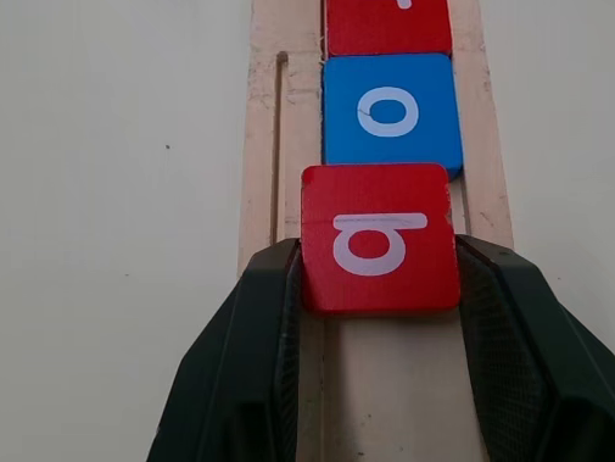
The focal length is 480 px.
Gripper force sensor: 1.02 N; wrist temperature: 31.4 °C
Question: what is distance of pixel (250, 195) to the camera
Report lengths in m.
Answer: Somewhere near 0.114m.

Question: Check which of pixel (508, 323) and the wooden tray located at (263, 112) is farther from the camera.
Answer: The wooden tray located at (263, 112) lies farther out.

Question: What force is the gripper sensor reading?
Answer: 1.02 N

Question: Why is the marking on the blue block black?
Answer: It isn't black; the marking on the blue block is white.

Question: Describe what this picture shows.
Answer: A black gripper holds a red block marked with a white letter above a pale wooden tray on a white surface, with a blue block and another red block lying in the tray.

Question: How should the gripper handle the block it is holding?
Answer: Grip it firmly by its two opposite sides and keep it level while lowering it.

